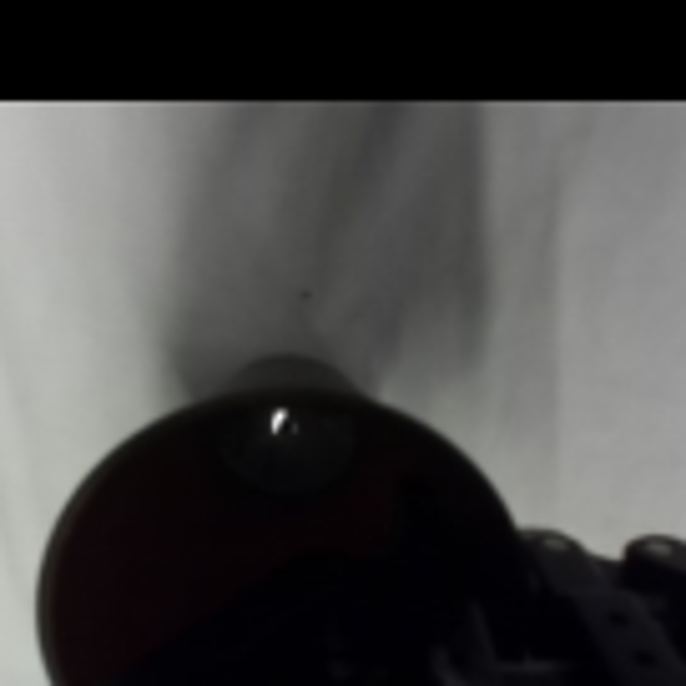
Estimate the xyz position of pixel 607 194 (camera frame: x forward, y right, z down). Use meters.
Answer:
(0.229, 0.095, -0.053)

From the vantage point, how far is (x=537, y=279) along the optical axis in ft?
0.762

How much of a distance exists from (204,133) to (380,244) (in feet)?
0.233

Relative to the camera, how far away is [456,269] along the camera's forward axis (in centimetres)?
23.0

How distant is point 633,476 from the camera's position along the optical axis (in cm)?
24.6

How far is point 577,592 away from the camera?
3.75 inches

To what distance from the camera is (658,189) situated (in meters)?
0.230

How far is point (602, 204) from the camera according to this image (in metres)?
0.230

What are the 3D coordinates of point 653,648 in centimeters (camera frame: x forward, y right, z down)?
(8.1, 4.4, 4.3)

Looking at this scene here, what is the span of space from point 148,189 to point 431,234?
10.1 cm

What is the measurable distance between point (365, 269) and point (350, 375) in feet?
0.130

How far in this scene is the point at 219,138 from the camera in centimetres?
21.9

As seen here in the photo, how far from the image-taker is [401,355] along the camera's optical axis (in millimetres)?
233

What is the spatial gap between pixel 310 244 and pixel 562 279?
0.094m

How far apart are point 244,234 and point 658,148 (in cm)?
14.9

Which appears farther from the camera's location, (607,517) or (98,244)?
(607,517)

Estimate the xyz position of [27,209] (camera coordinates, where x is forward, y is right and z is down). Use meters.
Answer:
(0.219, -0.110, -0.046)

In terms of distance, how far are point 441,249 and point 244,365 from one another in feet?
0.276

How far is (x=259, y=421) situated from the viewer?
215 mm
